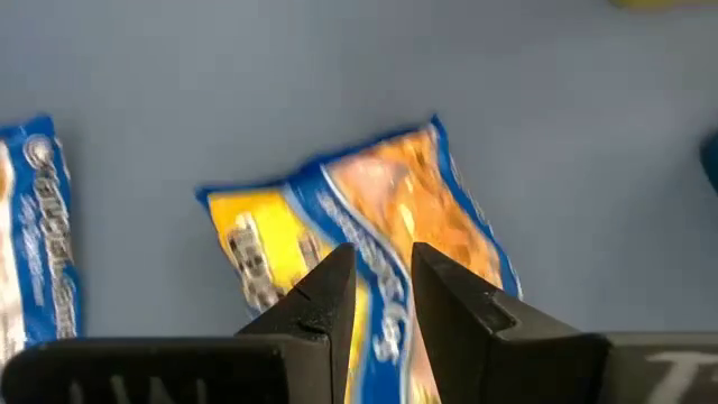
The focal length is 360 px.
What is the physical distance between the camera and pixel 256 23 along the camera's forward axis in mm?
206

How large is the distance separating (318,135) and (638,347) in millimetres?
169

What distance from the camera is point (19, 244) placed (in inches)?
6.24

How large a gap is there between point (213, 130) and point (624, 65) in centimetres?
22.2

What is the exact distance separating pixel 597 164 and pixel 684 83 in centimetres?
6.8

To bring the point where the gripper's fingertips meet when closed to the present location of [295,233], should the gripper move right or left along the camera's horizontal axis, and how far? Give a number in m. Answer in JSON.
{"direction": "left", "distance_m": 0.036}

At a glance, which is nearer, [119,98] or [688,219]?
[688,219]

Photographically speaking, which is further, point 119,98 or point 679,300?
point 119,98

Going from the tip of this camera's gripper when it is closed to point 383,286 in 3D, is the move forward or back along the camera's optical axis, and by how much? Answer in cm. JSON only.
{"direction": "forward", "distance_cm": 3.1}

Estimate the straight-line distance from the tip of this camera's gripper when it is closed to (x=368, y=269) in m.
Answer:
0.034

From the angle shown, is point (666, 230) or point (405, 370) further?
point (666, 230)

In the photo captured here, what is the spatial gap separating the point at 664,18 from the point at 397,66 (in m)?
0.150

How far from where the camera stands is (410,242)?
14.5 centimetres

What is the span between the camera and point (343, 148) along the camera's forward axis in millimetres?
188

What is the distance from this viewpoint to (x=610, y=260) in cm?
17.2

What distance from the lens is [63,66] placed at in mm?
203

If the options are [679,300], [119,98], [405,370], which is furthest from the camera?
[119,98]

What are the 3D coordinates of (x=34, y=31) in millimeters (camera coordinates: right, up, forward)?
(-187, 97, 209)

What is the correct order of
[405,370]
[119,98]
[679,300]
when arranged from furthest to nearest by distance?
[119,98]
[679,300]
[405,370]

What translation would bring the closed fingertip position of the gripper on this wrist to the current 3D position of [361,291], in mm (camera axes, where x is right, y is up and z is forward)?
(-9, -16, 30)

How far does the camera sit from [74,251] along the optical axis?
0.592 ft

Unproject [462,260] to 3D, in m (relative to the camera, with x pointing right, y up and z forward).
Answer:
(0.041, -0.024, 0.142)

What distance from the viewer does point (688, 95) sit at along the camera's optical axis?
18.9 centimetres

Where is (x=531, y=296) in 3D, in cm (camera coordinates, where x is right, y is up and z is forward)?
(8.1, -4.5, 17.0)

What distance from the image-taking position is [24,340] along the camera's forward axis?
0.511 ft

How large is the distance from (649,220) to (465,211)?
0.334ft

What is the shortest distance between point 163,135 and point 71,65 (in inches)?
2.84
